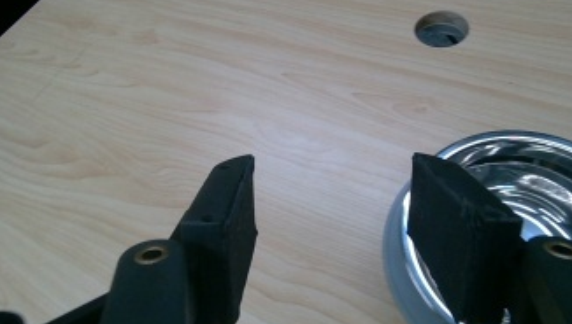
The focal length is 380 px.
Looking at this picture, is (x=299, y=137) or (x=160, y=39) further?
(x=160, y=39)

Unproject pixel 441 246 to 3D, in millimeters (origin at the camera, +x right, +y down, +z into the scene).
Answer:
(34, 18, 82)

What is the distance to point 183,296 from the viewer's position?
0.058 meters

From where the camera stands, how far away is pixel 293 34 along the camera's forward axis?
1.315 feet

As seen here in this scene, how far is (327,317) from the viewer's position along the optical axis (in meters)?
0.258

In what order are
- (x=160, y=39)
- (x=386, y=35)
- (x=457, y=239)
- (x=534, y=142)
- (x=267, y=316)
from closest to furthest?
1. (x=457, y=239)
2. (x=534, y=142)
3. (x=267, y=316)
4. (x=386, y=35)
5. (x=160, y=39)

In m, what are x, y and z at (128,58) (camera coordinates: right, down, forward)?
(-0.180, -0.119, 0.444)

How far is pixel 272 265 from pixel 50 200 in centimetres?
23.1

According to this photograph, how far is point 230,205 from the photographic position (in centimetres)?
7.7

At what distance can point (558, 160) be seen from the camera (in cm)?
23.1

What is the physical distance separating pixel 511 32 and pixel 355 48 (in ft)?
0.467

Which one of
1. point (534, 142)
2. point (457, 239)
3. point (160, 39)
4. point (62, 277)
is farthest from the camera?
point (160, 39)

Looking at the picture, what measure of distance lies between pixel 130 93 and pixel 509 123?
0.366 m

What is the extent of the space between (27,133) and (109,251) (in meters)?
0.194

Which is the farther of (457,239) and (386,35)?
(386,35)

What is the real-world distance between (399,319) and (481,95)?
0.639 feet

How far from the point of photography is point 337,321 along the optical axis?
0.256 m

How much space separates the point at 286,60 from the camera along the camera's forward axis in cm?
38.4

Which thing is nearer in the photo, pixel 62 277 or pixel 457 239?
pixel 457 239

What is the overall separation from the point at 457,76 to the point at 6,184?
1.462 ft

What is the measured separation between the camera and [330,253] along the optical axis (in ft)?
0.916

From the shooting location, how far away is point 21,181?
387 mm

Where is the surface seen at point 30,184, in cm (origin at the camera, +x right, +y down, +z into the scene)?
(-25.0, 2.2, 38.3)
